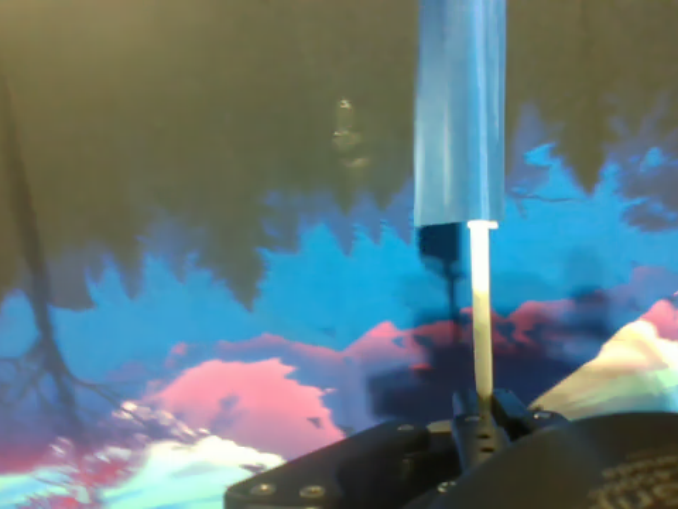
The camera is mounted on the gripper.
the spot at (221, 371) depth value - 50.7 cm
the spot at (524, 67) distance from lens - 48.5 cm
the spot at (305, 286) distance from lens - 50.1 cm
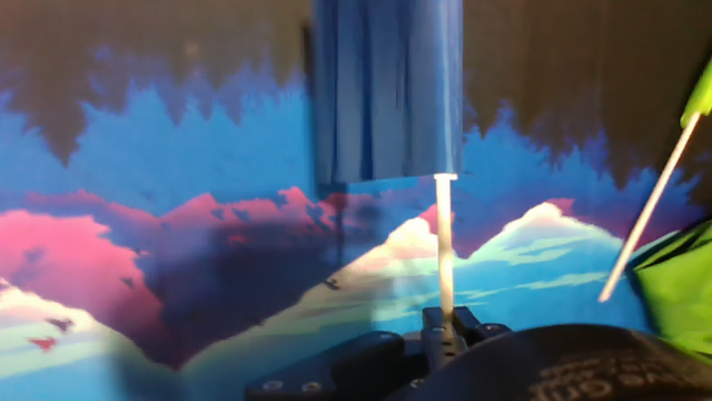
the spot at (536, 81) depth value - 51.8 cm
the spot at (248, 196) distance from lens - 44.1 cm
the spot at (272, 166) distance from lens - 44.4 cm
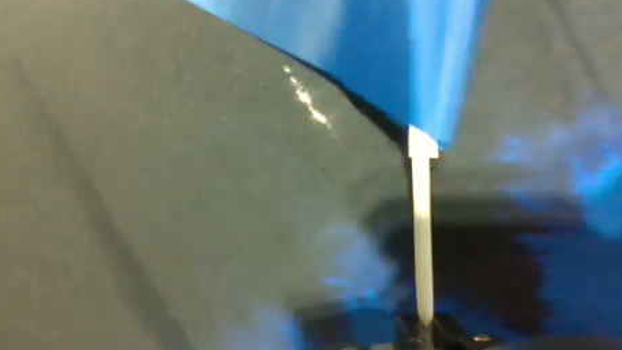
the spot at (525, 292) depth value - 28.6 cm
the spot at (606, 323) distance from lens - 28.5 cm
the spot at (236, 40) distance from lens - 28.6 cm
